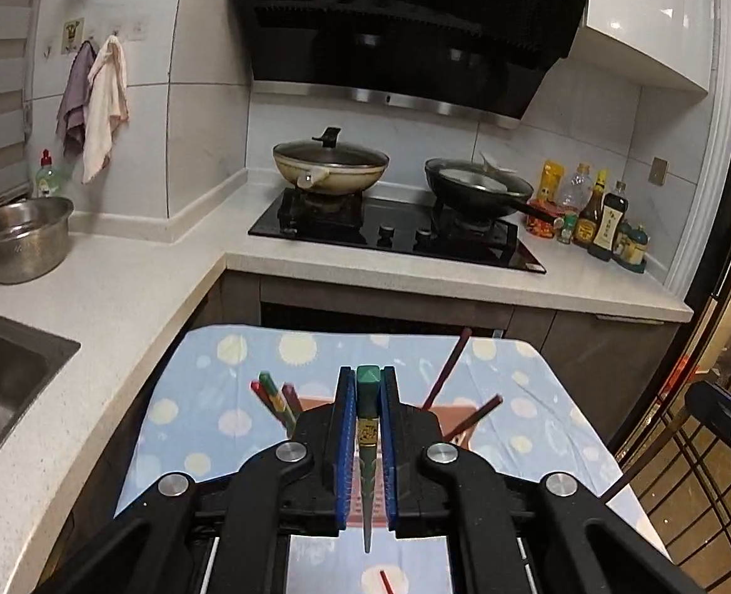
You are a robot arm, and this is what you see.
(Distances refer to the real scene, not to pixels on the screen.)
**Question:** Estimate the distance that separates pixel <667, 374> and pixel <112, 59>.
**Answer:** 179.1 cm.

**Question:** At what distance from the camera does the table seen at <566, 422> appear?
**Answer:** 55.6 cm.

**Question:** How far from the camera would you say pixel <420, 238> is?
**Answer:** 93.8 cm.

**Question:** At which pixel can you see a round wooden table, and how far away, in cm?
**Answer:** Round wooden table not visible.

